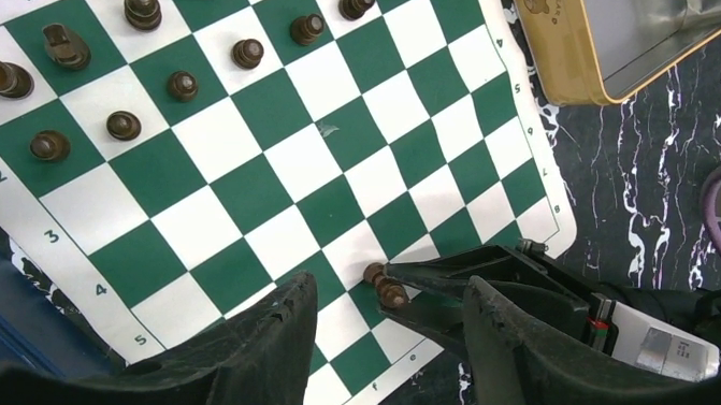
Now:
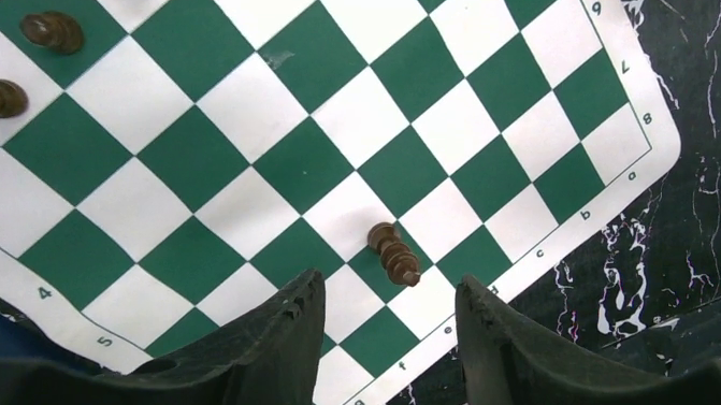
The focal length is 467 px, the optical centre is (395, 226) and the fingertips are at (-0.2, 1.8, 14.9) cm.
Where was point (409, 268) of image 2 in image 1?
[398, 294]
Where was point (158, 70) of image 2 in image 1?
[243, 124]
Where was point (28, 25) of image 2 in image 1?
[180, 79]
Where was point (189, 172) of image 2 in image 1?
[246, 203]
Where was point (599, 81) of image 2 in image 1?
[529, 178]
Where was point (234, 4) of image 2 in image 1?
[306, 89]
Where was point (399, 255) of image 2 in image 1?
[390, 285]
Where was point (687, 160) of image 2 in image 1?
[580, 242]
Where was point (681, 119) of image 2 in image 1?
[577, 213]
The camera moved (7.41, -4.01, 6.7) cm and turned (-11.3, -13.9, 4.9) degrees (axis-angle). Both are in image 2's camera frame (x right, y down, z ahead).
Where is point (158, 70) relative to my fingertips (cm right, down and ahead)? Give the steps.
Match in image 1: (243, 124)
Lens distortion: small
Without the rotation = (243, 124) rotated by (11.3, 13.9, -4.9) degrees = (344, 39)
Disparity in x = 344 - 158 = 186 px
Pixels from centre = 344 - 395 = -51 px
Depth = (focal length · move right - pixels from centre · move ahead) / disparity = (467 · 7.41 - (-51) · 6.7) / 186 = (3460.47 - (-341.7)) / 186 = 3802.17 / 186 = 20.4 cm
Right of the camera ≈ -10.5 cm
Down from the camera ≈ -6.9 cm
Offset = (right, down, depth) - fingertips = (-10.5, -6.9, 20.4) - (-0.2, 1.8, 14.9) = (-10.3, -8.7, 5.5) cm
Would the fingertips close on that exact spot? no
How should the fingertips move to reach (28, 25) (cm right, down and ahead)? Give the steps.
Match in image 1: (180, 79)
Lens distortion: small
Without the rotation = (180, 79) rotated by (11.3, 13.9, -4.9) degrees = (279, 2)
Disparity in x = 279 - 28 = 251 px
Pixels from centre = 279 - 395 = -116 px
Depth = (focal length · move right - pixels from centre · move ahead) / disparity = (467 · 7.41 - (-116) · 6.7) / 251 = (3460.47 - (-777.2)) / 251 = 4237.67 / 251 = 16.9 cm
Right of the camera ≈ -13.5 cm
Down from the camera ≈ -7.4 cm
Offset = (right, down, depth) - fingertips = (-13.5, -7.4, 16.9) - (-0.2, 1.8, 14.9) = (-13.3, -9.2, 2.0) cm
Would the fingertips close on that exact spot? no
